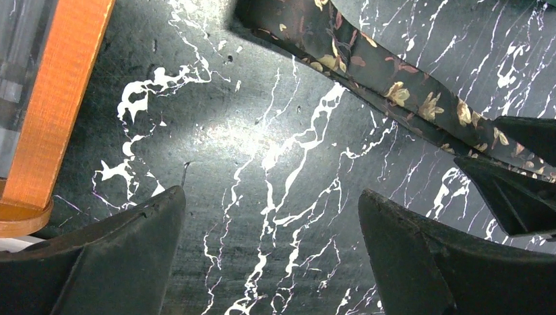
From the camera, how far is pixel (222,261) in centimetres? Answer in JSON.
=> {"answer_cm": 25.8}
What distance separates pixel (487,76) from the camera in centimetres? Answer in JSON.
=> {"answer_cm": 28.4}
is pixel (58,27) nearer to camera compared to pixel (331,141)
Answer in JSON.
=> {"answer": true}
